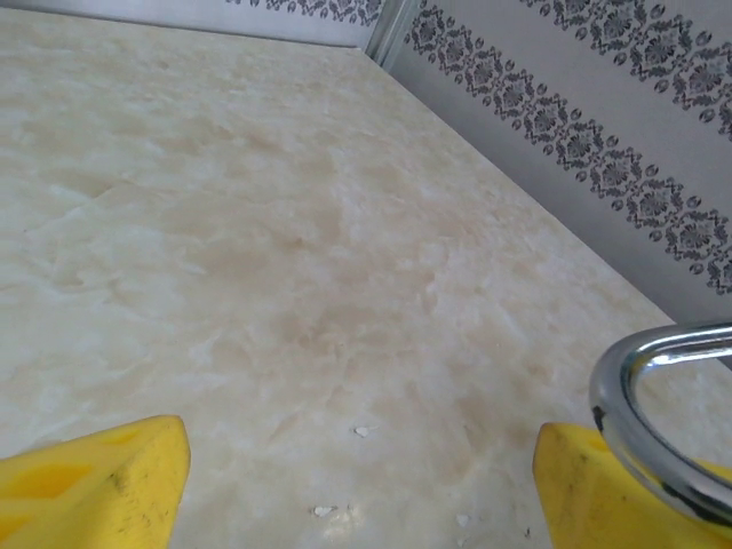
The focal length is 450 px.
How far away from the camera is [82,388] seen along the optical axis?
215mm

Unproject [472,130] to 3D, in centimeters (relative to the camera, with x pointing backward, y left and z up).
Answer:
(-69.4, -17.7, 22.8)

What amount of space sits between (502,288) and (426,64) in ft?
1.516

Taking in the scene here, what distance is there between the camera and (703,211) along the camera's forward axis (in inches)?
20.70

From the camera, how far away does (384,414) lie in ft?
0.901

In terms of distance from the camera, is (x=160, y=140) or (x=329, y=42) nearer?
(x=160, y=140)

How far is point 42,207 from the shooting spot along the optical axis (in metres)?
0.276

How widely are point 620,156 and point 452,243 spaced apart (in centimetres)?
30.0

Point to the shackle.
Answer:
[641,418]

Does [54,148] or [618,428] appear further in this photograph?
[54,148]

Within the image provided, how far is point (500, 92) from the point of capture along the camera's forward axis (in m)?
0.651

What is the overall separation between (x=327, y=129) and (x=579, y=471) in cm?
46.8

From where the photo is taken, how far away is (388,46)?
0.737 metres

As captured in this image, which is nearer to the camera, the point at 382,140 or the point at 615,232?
the point at 382,140

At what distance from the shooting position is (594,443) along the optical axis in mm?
81

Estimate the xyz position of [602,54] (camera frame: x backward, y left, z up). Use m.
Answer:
(-0.553, -0.303, 0.278)

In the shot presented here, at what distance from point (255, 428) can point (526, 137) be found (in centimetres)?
57.5

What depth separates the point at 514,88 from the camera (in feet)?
2.089
